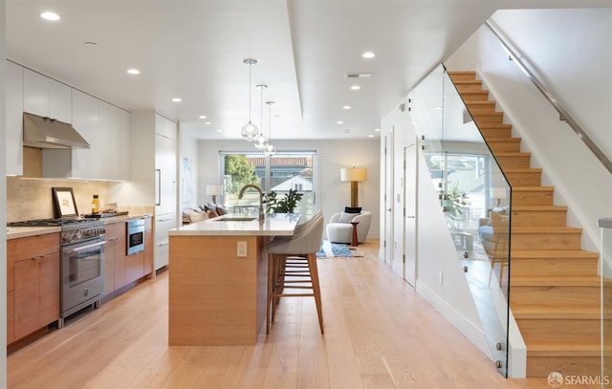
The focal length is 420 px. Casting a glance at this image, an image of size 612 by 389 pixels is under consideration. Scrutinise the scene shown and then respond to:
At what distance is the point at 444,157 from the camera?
3.94 metres

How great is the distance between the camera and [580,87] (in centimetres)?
339

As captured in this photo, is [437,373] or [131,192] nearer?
[437,373]

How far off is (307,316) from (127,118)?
3.92 metres

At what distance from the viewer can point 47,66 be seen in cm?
389

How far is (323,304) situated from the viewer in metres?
4.48

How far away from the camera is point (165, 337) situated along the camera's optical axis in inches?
135

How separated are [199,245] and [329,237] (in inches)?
261

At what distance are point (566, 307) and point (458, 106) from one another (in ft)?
5.93

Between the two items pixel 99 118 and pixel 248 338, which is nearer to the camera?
pixel 248 338

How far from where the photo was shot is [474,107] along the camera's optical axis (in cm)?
479

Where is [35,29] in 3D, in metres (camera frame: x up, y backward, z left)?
(1.18, -3.00, 1.93)

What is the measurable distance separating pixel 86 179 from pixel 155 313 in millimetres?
1898

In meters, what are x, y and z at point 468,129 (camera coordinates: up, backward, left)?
(0.54, -3.49, -1.35)

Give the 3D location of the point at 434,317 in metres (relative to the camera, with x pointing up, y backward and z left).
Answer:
(-1.18, -4.01, -1.23)

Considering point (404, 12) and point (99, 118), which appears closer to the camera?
point (404, 12)

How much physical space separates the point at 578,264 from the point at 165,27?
355 cm

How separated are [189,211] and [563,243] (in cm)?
644

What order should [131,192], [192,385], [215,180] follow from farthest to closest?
1. [215,180]
2. [131,192]
3. [192,385]

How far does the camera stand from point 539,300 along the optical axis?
3.04 meters

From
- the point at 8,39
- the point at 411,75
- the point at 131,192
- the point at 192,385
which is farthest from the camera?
the point at 131,192

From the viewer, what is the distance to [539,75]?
3975 mm

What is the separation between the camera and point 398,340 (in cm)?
337
